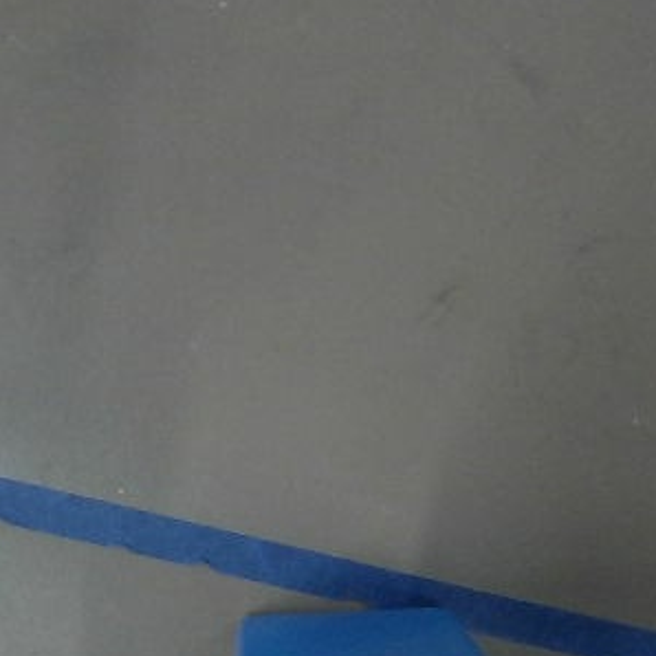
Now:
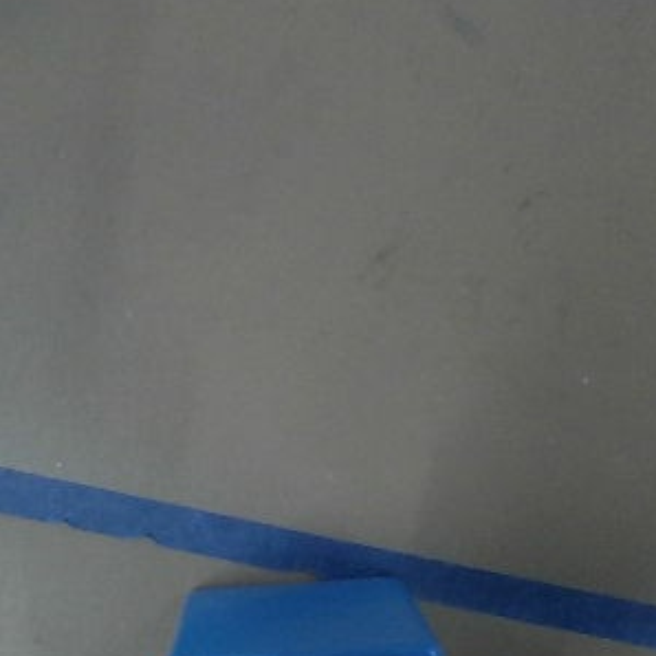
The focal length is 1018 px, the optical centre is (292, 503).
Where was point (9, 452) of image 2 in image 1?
[73, 477]
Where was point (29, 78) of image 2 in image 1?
[106, 115]
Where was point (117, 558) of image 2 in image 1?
[174, 583]
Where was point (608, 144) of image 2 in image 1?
out of view
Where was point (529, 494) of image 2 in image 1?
[577, 530]
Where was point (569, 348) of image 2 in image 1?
[620, 390]
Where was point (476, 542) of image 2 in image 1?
[525, 575]
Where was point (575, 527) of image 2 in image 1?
[621, 563]
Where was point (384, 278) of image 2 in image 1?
[443, 317]
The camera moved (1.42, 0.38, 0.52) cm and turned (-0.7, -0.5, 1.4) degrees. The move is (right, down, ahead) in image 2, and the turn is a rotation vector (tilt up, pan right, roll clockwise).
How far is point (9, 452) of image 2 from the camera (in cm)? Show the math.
Same point in image 1: (73, 477)
Lens distortion: small
With the camera's turn undone = (73, 477) rotated by (0.7, 0.5, -1.4) degrees = (81, 470)
Parallax in x = 81 - 9 = 72 px
Pixels from centre = 81 - 292 = -211 px
Depth = (focal length * move right - pixels from centre * move ahead) / parallax = (1018 * 1.42 - (-211) * 0.52) / 72 = (1445.56 - (-109.72)) / 72 = 1555.28 / 72 = 21.6 cm
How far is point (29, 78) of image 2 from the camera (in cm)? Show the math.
Same point in image 1: (106, 115)
Lens distortion: small
With the camera's turn undone = (106, 115) rotated by (0.7, 0.5, -1.4) degrees = (105, 106)
Parallax in x = 105 - 29 = 76 px
Pixels from centre = 105 - 292 = -187 px
Depth = (focal length * move right - pixels from centre * move ahead) / parallax = (1018 * 1.42 - (-187) * 0.52) / 76 = (1445.56 - (-97.24)) / 76 = 1542.8 / 76 = 20.3 cm
